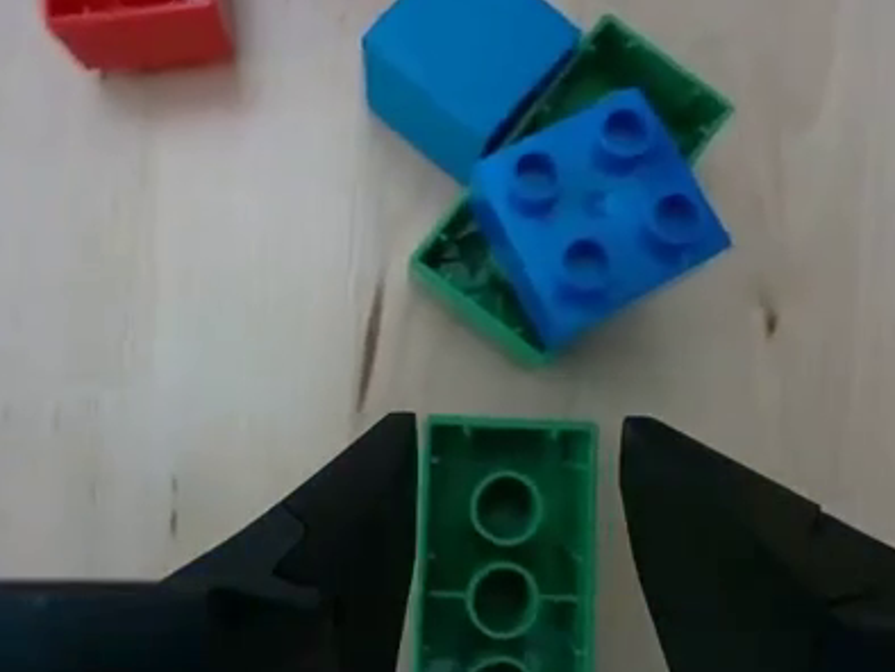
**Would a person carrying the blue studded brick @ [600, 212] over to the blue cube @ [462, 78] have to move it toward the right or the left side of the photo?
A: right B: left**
B

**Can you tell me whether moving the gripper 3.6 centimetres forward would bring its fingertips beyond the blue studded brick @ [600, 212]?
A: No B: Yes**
B

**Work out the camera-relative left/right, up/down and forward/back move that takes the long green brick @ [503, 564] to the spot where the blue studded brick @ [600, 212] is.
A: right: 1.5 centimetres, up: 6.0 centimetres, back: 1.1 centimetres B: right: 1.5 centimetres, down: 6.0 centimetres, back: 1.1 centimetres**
A

